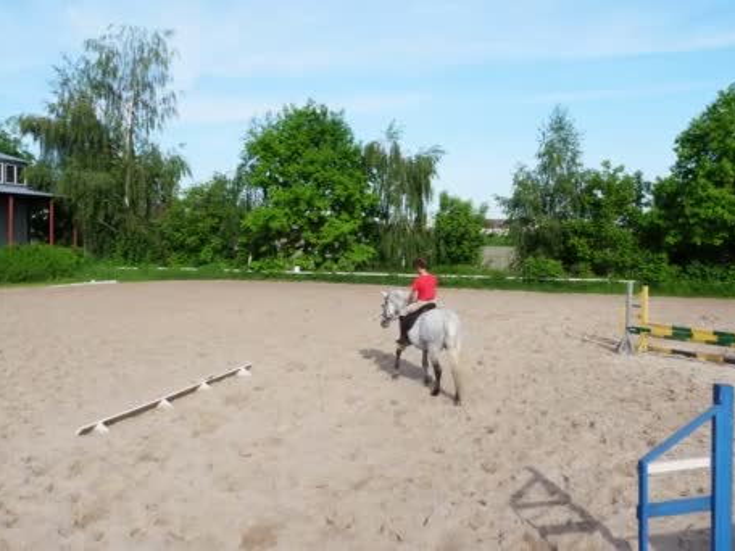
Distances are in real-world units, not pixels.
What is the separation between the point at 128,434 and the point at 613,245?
91.7 ft

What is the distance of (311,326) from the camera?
16.3 metres

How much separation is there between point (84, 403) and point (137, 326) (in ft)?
25.0

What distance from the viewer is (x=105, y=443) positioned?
6.83 m

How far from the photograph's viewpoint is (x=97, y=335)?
14367 millimetres

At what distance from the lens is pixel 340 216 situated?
35.0 meters

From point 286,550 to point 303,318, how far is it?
1356cm

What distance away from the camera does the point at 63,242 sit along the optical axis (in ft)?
133

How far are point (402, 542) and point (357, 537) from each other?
1.13 ft

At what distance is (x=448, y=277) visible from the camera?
31.1 metres

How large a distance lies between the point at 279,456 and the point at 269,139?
3110 centimetres

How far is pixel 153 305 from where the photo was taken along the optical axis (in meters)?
21.2

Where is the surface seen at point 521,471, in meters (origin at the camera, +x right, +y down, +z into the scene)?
(1.43, 1.81, 5.81)

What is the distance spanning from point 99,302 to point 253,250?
53.2ft

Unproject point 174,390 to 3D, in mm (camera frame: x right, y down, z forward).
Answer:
(-2745, 1649, 9280)

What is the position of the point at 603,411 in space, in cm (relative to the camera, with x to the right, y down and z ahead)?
(293, 169, 772)

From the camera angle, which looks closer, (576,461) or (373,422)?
(576,461)

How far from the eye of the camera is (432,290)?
982cm

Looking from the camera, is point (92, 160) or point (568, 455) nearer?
point (568, 455)

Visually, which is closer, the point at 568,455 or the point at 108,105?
the point at 568,455

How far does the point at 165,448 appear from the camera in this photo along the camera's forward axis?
6.70 m

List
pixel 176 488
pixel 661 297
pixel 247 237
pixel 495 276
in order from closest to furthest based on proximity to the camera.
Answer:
pixel 176 488 → pixel 661 297 → pixel 495 276 → pixel 247 237

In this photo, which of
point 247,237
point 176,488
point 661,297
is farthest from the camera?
point 247,237
